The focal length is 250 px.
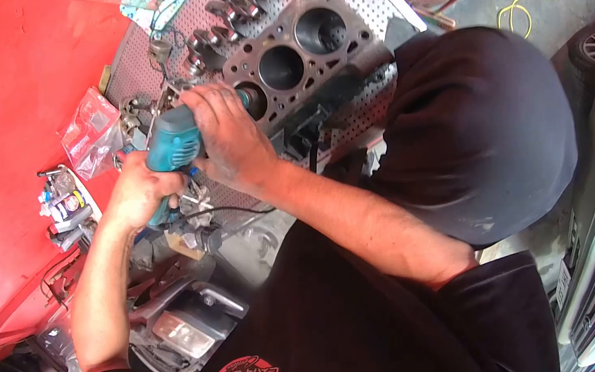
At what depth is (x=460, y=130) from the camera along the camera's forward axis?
11.0 centimetres

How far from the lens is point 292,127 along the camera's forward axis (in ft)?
1.84

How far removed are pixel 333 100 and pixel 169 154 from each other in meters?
0.37

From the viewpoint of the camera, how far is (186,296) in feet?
4.85

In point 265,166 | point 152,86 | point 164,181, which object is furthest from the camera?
point 152,86

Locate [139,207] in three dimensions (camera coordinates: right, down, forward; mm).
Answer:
(-163, 24, 222)

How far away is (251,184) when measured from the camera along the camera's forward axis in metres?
0.28

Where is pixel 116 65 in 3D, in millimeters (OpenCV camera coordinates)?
(-675, -449, 670)

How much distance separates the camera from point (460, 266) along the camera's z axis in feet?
0.63

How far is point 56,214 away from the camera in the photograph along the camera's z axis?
0.66 metres

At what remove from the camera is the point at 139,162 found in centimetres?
23.6

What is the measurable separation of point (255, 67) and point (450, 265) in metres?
0.36

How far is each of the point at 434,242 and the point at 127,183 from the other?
32.0 centimetres

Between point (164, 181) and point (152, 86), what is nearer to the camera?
point (164, 181)

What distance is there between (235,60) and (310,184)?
236 millimetres

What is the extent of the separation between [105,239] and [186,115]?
0.534ft

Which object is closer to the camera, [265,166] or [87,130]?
[265,166]

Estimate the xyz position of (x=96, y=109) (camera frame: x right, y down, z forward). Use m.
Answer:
(-0.785, -0.294, 0.707)

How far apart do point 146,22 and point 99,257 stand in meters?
0.73

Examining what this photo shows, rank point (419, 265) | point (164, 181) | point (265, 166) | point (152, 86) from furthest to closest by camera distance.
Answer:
point (152, 86)
point (265, 166)
point (164, 181)
point (419, 265)

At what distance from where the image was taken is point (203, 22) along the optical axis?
1.794 feet

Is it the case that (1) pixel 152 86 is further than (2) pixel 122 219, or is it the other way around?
(1) pixel 152 86

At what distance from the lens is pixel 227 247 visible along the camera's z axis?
2.36m
